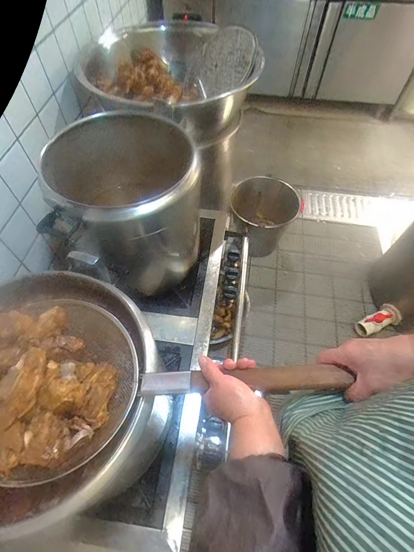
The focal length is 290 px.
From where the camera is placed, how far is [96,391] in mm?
472

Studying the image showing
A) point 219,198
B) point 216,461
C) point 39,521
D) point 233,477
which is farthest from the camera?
point 219,198

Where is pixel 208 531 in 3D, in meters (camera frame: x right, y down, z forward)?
(0.002, 0.246, 0.282)

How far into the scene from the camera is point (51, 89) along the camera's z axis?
117.7cm

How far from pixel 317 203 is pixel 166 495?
1.818 m

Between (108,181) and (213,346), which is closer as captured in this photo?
(108,181)

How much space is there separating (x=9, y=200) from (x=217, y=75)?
1.076m

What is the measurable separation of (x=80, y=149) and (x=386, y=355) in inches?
41.75

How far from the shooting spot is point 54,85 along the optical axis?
1.194 meters

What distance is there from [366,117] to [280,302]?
1.748 meters

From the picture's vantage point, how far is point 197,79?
4.496ft

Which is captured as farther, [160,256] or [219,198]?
[219,198]

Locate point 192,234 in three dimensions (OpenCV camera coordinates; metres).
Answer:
(-0.054, -0.157, 1.114)

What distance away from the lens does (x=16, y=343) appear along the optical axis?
0.500 meters

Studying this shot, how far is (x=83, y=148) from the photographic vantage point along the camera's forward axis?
100.6cm

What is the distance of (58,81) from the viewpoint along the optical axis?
3.993ft

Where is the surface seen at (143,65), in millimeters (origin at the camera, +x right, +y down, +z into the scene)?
(-316, -1046, 1459)

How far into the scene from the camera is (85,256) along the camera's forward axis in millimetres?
580

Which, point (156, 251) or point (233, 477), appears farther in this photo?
point (156, 251)

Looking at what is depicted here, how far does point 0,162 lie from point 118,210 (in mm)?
537

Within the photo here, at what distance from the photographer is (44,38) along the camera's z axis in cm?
110.8

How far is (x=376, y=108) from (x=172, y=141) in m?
2.057

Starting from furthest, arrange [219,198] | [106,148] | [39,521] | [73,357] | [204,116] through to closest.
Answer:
[219,198] → [204,116] → [106,148] → [73,357] → [39,521]
